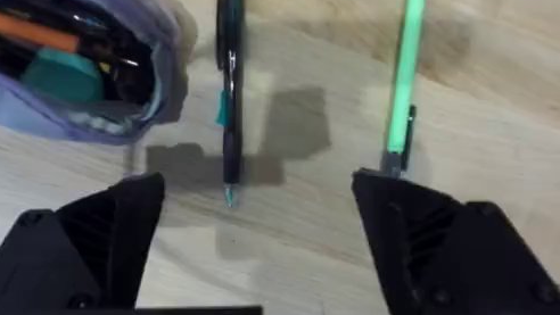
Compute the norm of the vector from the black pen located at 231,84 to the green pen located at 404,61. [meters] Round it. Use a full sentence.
From the black pen located at 231,84 to the green pen located at 404,61 it is 0.11 meters.

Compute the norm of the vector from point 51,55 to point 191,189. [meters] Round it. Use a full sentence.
From point 51,55 to point 191,189 it is 0.12 meters.

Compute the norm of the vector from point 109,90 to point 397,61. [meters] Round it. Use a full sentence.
From point 109,90 to point 397,61 it is 0.18 meters.

